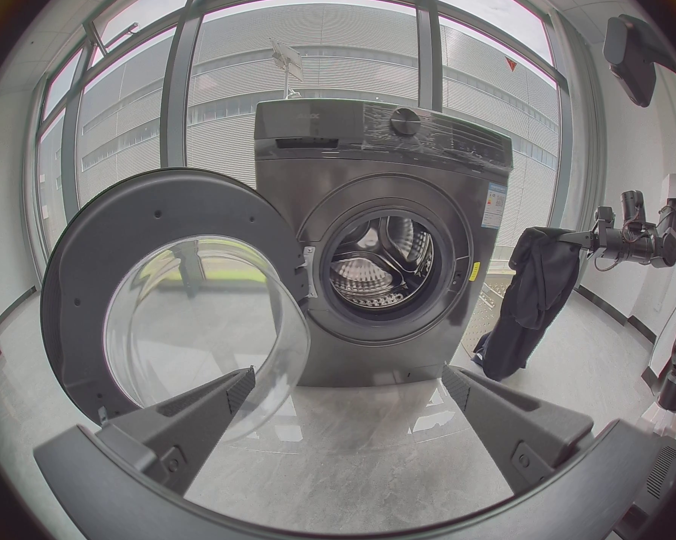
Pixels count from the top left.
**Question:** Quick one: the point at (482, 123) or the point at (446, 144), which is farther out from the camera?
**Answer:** point at (482, 123)

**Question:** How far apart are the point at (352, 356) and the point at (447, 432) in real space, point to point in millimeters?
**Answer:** 412

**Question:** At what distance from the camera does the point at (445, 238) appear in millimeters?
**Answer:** 422

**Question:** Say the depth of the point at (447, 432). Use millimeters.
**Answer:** 459

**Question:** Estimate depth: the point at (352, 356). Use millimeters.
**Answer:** 564

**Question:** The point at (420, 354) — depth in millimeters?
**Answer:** 571

